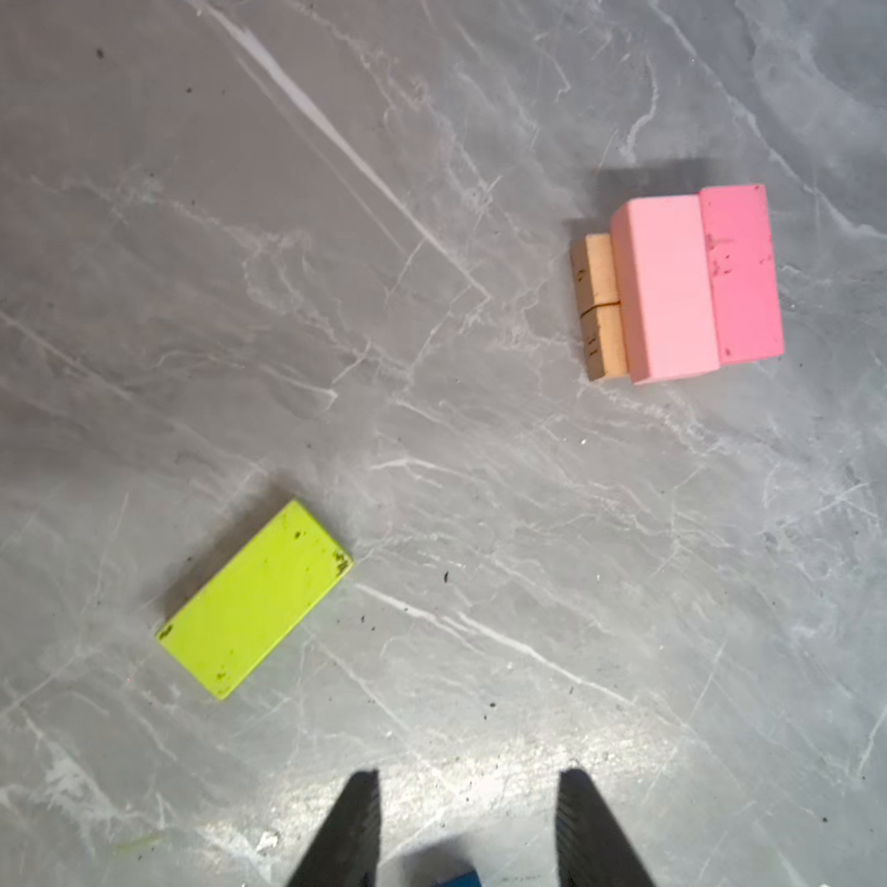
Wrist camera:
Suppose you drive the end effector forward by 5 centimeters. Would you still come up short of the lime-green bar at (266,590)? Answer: Yep.
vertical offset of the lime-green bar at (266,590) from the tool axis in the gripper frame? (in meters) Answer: Down: 0.025 meters.
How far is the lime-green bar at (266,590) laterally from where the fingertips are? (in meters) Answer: Left: 0.066 meters.
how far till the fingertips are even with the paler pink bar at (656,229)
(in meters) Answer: 0.156 meters.
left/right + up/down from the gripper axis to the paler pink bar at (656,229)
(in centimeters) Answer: Right: 7.1 centimeters and up: 7.5 centimeters.
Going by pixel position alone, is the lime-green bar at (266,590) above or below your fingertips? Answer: Above.
